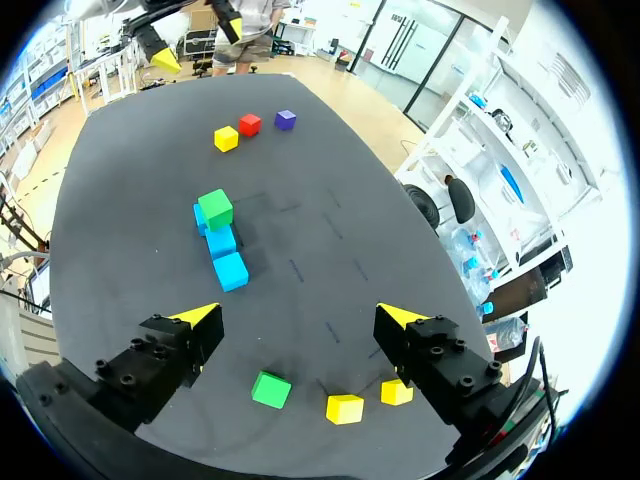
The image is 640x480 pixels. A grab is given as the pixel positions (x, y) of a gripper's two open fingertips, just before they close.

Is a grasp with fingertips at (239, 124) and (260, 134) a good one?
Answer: Yes

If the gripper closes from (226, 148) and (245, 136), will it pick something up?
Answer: No

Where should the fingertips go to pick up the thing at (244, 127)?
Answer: [[235, 130], [262, 126]]

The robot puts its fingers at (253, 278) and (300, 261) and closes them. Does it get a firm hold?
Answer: No

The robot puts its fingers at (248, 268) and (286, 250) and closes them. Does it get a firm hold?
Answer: No

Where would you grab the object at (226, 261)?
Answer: [[210, 283], [252, 267]]

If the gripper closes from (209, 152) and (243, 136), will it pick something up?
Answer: Yes

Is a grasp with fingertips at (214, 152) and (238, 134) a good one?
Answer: Yes

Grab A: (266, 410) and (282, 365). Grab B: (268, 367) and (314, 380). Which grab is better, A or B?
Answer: A

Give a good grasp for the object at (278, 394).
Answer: [[245, 378], [292, 394]]

